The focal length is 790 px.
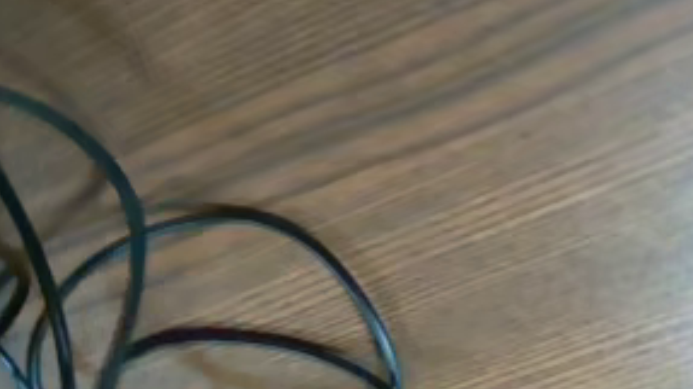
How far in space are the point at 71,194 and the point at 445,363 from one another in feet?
0.372

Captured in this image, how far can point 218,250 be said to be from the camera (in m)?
0.215

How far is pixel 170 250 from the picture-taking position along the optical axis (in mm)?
217

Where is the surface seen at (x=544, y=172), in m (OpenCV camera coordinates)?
(0.050, -0.005, 0.197)

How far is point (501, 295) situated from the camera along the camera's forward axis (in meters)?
0.209

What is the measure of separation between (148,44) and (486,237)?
0.100 meters

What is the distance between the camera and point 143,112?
20.5 centimetres

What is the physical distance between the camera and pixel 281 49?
196mm

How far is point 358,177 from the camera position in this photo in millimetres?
203

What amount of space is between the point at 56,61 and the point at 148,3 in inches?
1.18

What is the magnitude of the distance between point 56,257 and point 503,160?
12.7 centimetres

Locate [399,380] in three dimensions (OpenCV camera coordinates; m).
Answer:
(0.015, 0.053, 0.221)

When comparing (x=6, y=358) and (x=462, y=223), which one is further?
(x=6, y=358)

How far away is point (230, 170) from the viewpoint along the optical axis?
20.7 centimetres

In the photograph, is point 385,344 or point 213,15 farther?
point 385,344

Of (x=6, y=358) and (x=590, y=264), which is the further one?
(x=6, y=358)

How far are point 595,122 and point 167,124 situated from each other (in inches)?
4.26

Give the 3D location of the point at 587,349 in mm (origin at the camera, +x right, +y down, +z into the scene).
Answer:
(65, 42, 211)

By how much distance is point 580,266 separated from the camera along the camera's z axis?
0.668ft

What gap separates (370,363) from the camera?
220 mm

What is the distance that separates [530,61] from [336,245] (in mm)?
69
